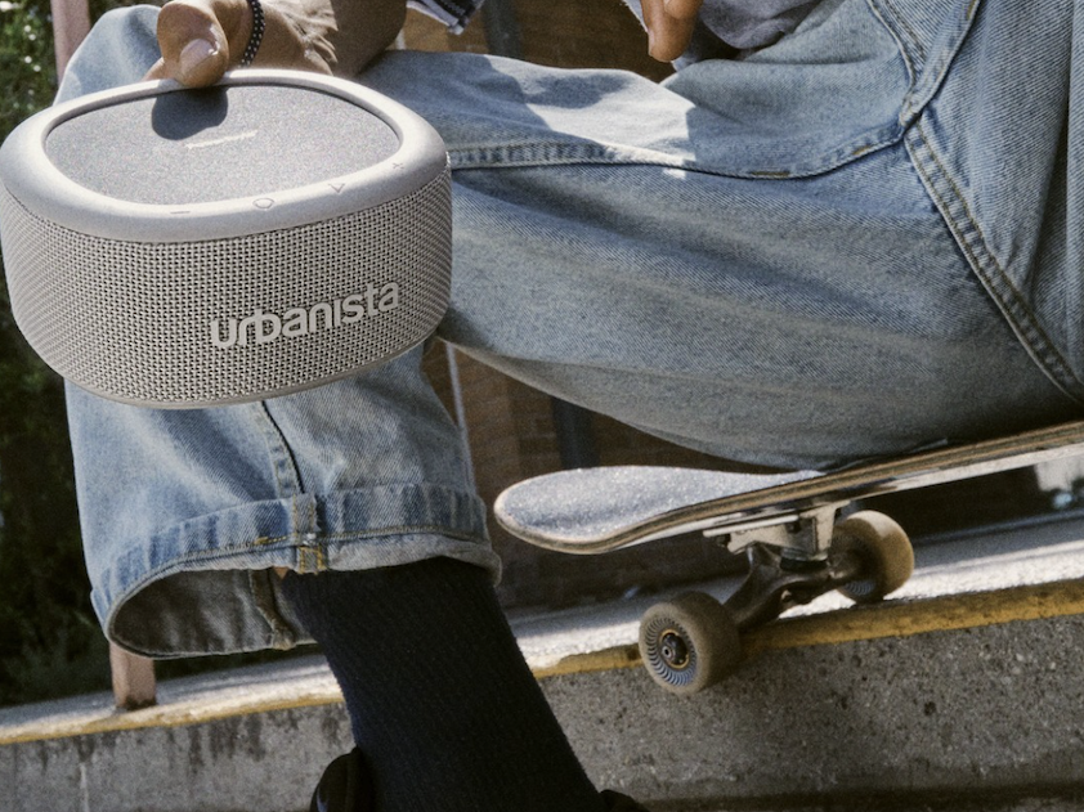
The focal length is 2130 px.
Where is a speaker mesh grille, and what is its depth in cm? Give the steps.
Pixel: (228, 282)
Edges: (18, 317), (449, 282)
Size in pixels = sqrt((449 - 18)^2 + (317 - 282)^2) = 432 px
True size: about 18.0 cm
Distance from the camera = focal length * true size / size in pixels = 2130 * 18.0 / 432 = 88.8 cm
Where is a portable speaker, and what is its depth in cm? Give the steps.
Pixel: (224, 237)
Edges: (3, 249), (449, 225)
Size in pixels = sqrt((449 - 3)^2 + (249 - 225)^2) = 447 px
True size: about 18.9 cm
Distance from the camera = focal length * true size / size in pixels = 2130 * 18.9 / 447 = 90.1 cm
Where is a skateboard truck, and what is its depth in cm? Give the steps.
Pixel: (773, 587)
Edges: (643, 659), (894, 523)
Size in pixels = sqrt((894 - 643)^2 + (659 - 523)^2) = 285 px
True size: about 19.2 cm
Distance from the camera = focal length * true size / size in pixels = 2130 * 19.2 / 285 = 143.5 cm
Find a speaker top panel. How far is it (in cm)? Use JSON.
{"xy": [218, 155], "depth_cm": 94.8}
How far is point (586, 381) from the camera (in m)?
1.228
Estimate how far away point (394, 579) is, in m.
1.104
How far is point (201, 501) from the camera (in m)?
1.102
